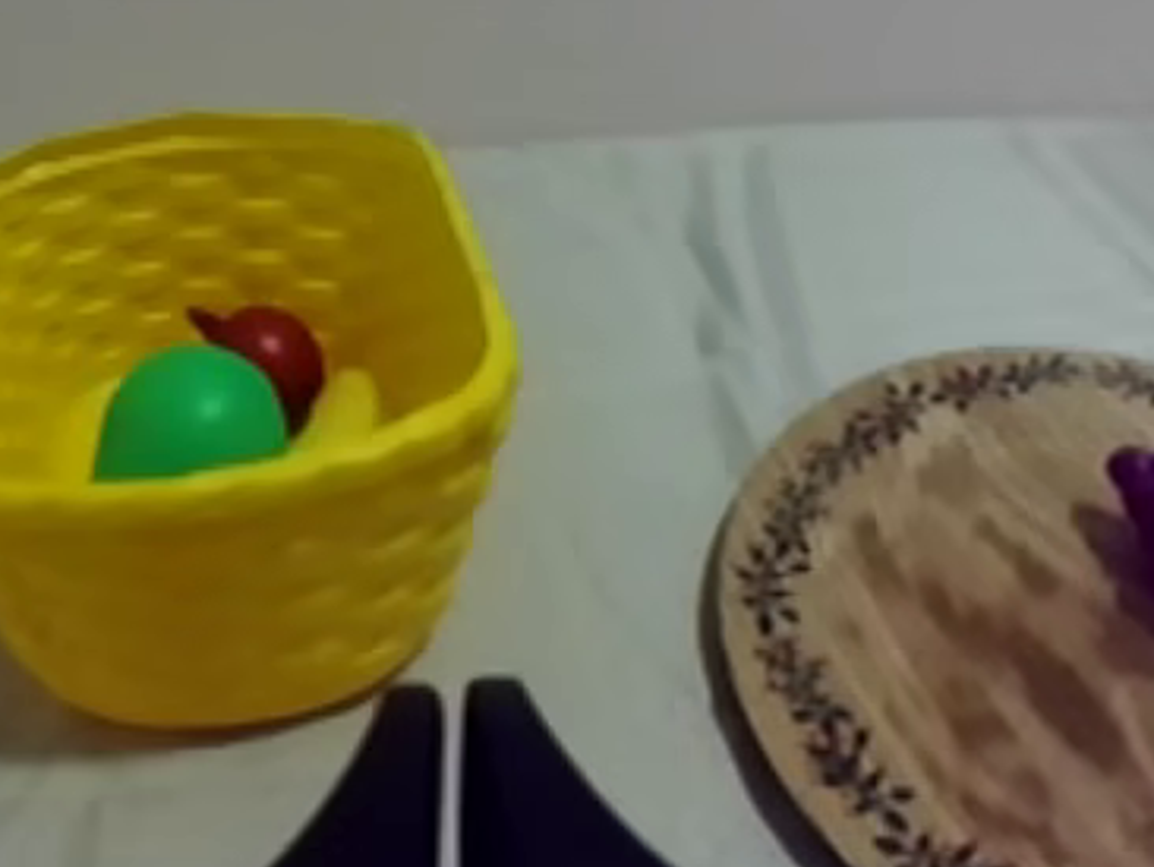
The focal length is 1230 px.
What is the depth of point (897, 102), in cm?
71.3
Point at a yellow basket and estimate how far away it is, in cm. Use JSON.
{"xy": [212, 597], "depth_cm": 33.2}
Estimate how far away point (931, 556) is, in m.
0.420
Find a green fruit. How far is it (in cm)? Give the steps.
Pixel: (197, 420)
Edge pixels: (104, 421), (275, 397)
Apparent span = sqrt((275 - 104)^2 + (421 - 397)^2) = 173 px
Real span: about 6.3 cm
Depth = focal length * real span / apparent span = 1230 * 6.3 / 173 = 44.8 cm
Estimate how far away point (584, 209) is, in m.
0.644
